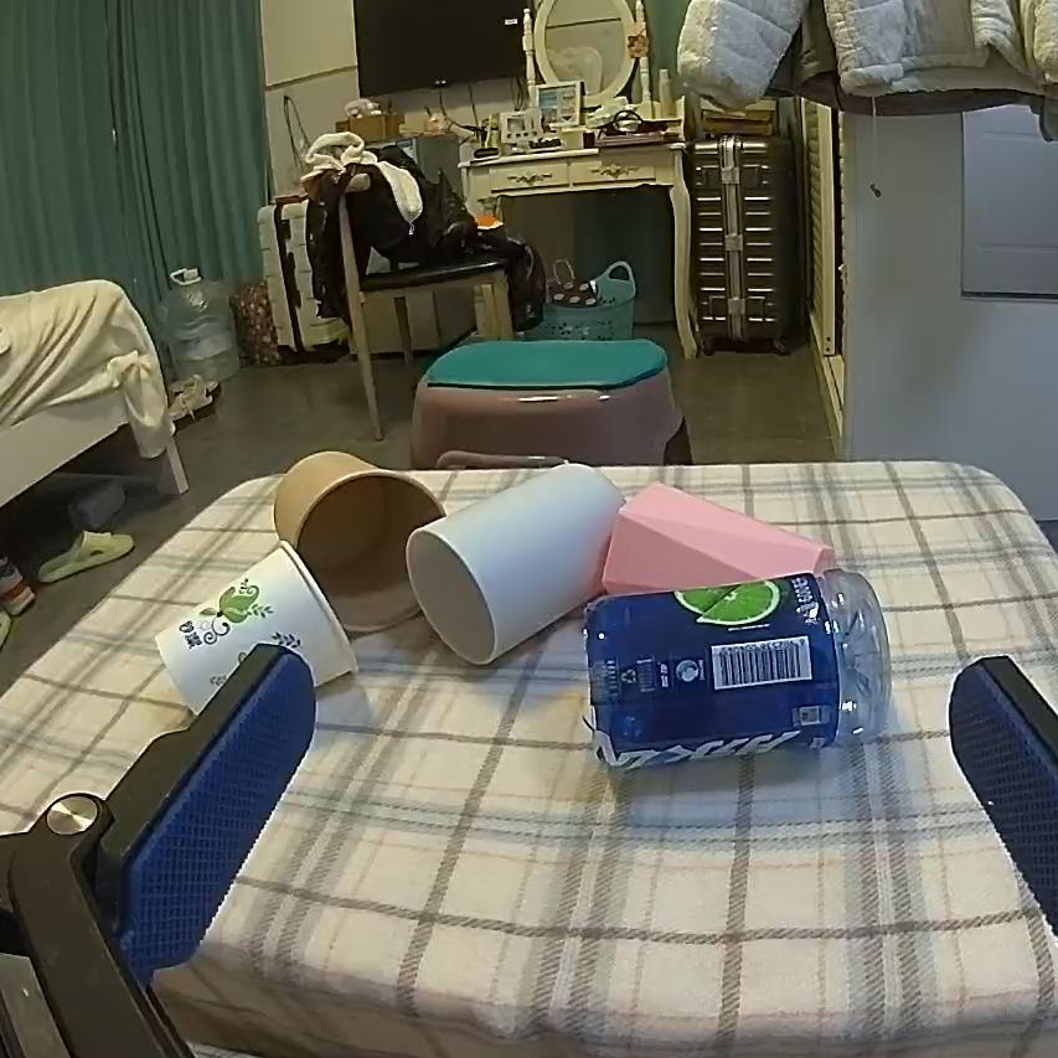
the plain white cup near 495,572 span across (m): 0.066
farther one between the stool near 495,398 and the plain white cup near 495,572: stool
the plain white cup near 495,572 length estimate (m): 0.103
